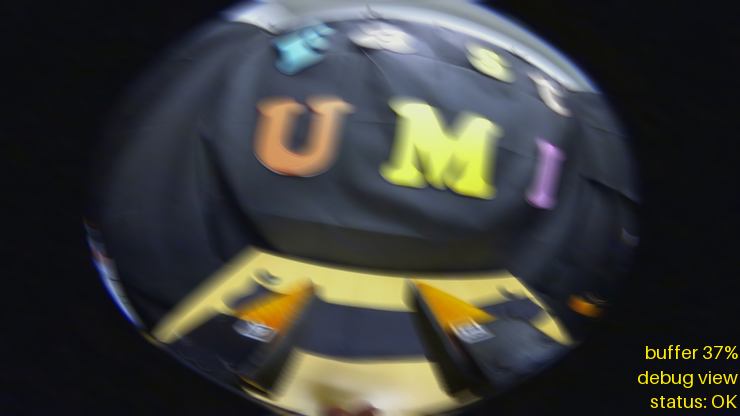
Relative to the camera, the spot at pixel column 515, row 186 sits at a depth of 51 centimetres.
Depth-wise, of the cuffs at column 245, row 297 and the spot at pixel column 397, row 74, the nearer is the cuffs at column 245, row 297.
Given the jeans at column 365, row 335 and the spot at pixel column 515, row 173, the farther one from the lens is the spot at pixel column 515, row 173.
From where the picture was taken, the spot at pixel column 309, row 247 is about 60 centimetres away.
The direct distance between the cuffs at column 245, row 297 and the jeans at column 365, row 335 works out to 32 centimetres.
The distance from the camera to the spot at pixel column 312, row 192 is 55 centimetres.
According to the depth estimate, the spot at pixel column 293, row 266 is 56 centimetres from the camera.
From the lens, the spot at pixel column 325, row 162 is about 53 centimetres away.
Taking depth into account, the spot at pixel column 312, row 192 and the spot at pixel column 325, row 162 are 11 centimetres apart.
